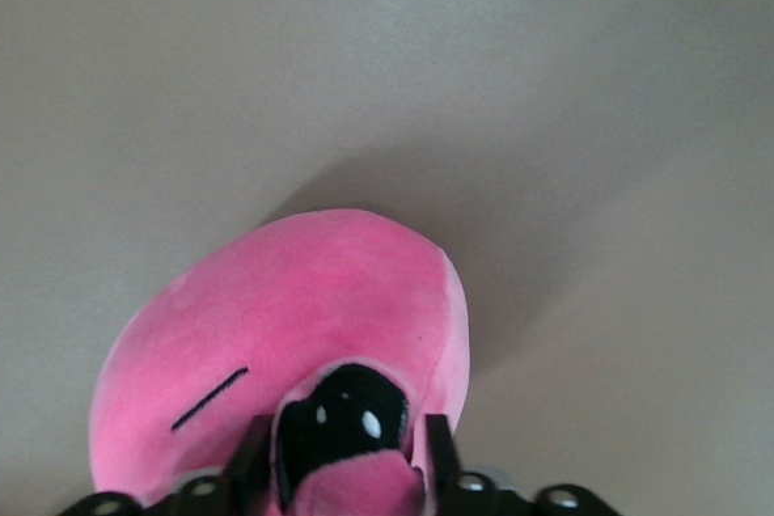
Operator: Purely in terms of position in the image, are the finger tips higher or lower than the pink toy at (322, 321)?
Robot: The finger tips are lower in the image.
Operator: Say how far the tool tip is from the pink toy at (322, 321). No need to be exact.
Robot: About 4 centimeters from the pink toy at (322, 321).
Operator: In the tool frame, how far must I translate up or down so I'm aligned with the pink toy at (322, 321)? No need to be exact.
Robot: It's 4 centimeters up.
